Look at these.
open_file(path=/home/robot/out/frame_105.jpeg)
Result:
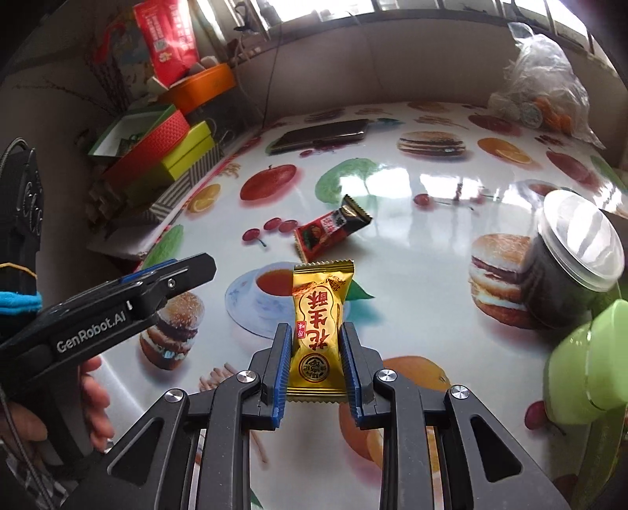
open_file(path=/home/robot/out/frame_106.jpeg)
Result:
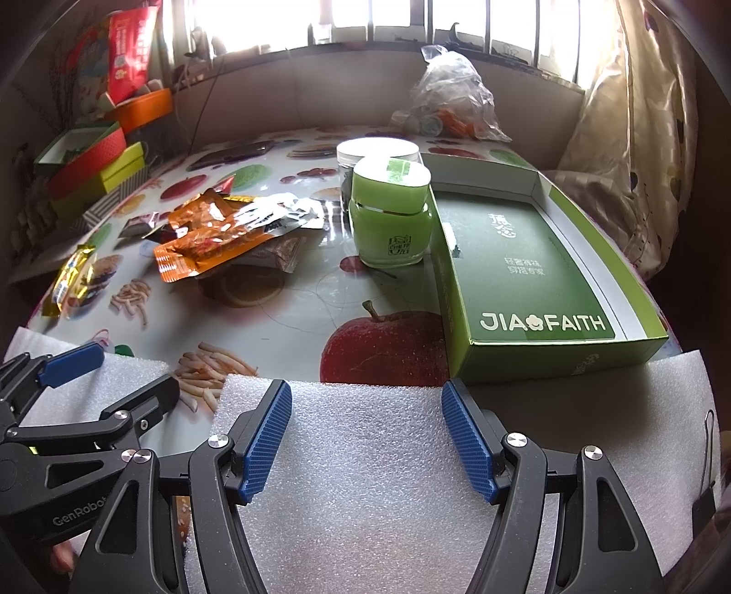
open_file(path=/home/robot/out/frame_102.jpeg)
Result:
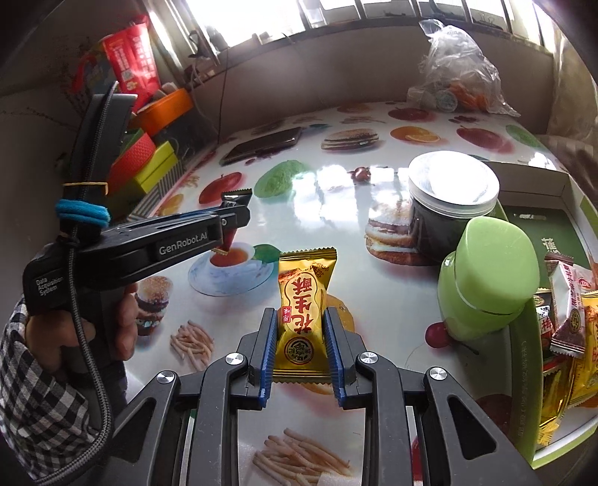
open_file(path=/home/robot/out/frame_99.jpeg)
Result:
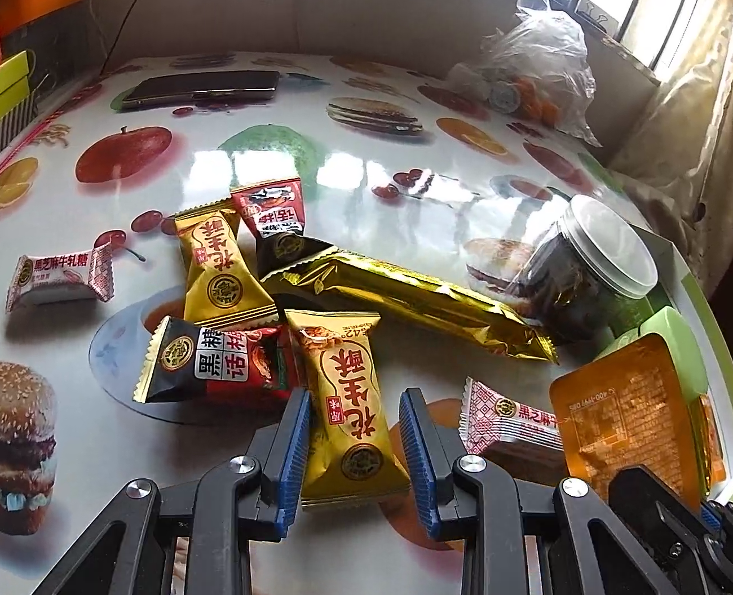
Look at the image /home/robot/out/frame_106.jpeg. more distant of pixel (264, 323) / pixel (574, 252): pixel (574, 252)
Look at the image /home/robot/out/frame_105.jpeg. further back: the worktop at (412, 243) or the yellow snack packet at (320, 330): the worktop
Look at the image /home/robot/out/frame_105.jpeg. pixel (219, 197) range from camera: 0.33 m
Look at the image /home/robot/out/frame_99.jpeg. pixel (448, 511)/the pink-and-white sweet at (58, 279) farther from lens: the pink-and-white sweet at (58, 279)
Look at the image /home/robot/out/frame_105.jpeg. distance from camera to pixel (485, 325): 0.12 m
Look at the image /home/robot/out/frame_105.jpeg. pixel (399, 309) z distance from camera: 0.15 m
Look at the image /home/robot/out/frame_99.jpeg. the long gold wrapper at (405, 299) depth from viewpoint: 0.15 m
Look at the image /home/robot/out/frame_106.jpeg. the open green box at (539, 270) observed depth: 0.18 m
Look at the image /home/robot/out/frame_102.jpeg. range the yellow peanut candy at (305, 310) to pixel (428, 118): 0.41 m
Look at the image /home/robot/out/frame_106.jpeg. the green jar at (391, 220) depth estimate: 0.16 m
